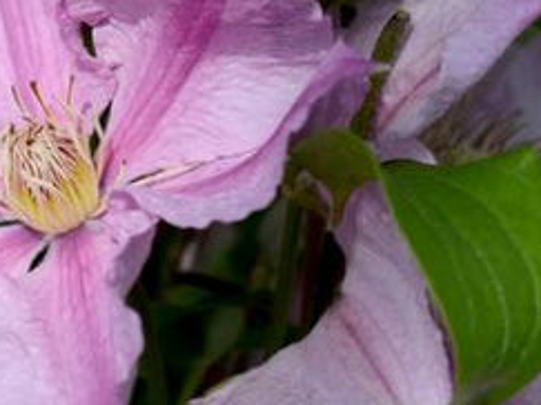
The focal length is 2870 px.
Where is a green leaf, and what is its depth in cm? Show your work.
Position in the image: (490, 268)
Edge pixels: (468, 163), (517, 390)
Apparent span = √((517 − 468)² + (390 − 163)²) = 232 px
Real span ≈ 3.5 cm
Depth = focal length × real span / apparent span = 2870 × 3.5 / 232 = 43.3 cm
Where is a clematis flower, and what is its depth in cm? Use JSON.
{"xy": [388, 281], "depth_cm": 45.1}
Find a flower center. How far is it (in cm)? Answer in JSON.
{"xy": [38, 170], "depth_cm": 47.3}
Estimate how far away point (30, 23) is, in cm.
47.6
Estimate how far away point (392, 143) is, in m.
0.459
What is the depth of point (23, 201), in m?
0.474
